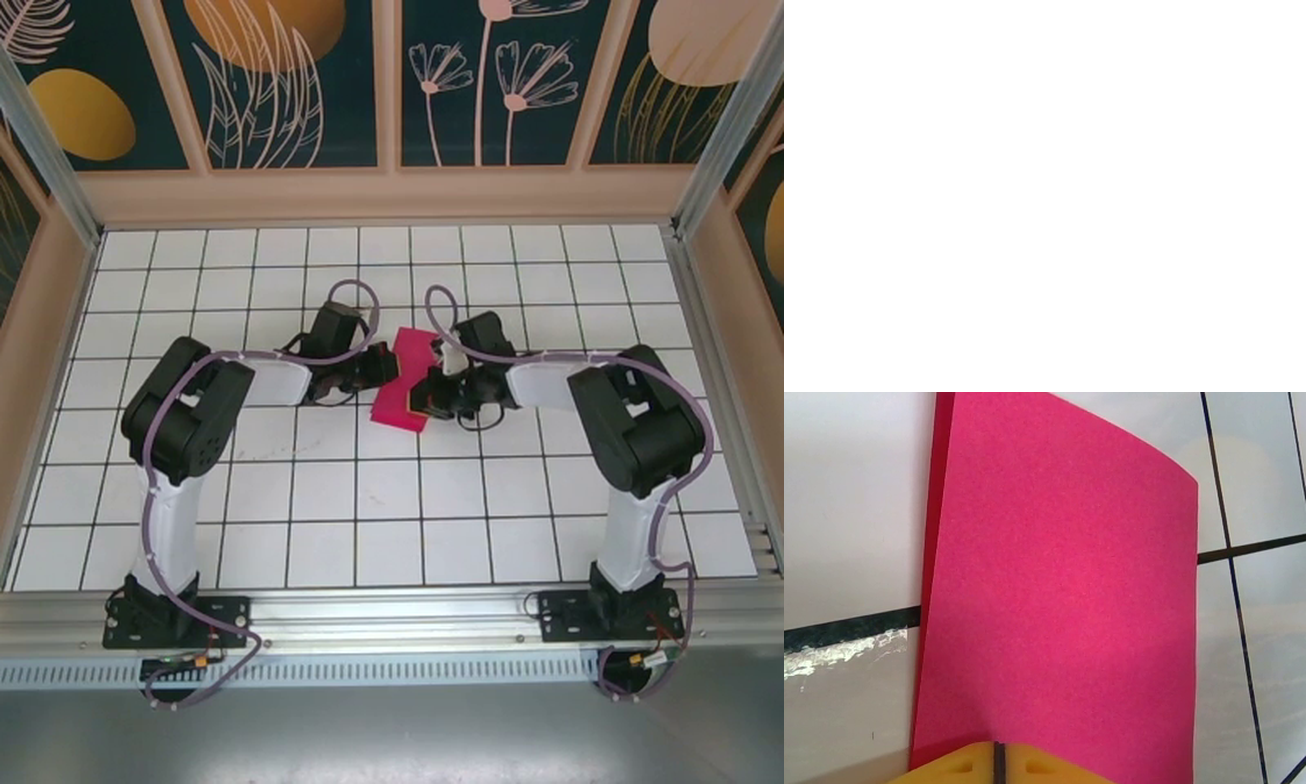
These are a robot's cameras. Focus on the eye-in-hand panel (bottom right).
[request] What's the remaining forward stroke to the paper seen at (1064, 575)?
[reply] Something like 0.037 m.
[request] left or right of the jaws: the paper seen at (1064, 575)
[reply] Should be right.
